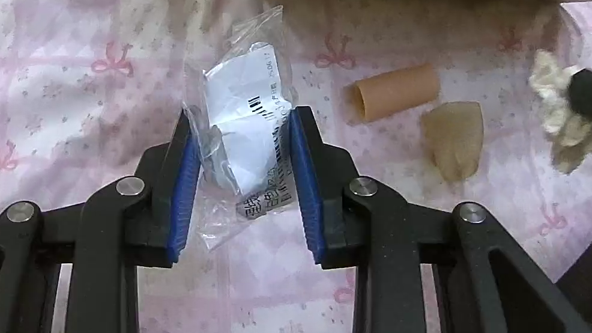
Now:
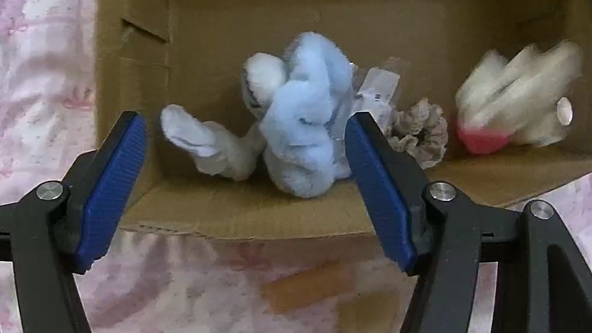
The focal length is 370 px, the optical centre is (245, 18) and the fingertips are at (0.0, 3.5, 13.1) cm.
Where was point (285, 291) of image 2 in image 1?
[370, 95]
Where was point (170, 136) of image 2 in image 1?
out of view
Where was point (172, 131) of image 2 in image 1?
out of view
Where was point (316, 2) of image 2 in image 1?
out of view
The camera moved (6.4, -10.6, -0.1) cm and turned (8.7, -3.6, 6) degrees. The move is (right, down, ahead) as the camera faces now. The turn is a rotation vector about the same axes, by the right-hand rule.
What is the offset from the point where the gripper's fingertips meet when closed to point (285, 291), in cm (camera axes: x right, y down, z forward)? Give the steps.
Same point in image 1: (370, 95)
Lens distortion: too large to triangulate
Estimated depth ≈ 18.0 cm
Right of the camera ≈ 2.4 cm
Down from the camera ≈ 16.6 cm
From the fingertips = (right, down, depth) − fingertips = (2.4, 16.6, 18.0) − (0.0, 3.5, 13.1) = (2.4, 13.1, 4.9) cm
Between the fingers? no
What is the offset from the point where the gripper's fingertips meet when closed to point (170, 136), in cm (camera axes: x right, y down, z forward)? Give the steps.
Same point in image 1: out of view, so can't triangulate
Estimated depth ≈ 19.6 cm
Right of the camera ≈ -4.2 cm
Down from the camera ≈ 6.6 cm
From the fingertips = (right, down, depth) − fingertips = (-4.2, 6.6, 19.6) − (0.0, 3.5, 13.1) = (-4.2, 3.1, 6.5) cm
Between the fingers? no
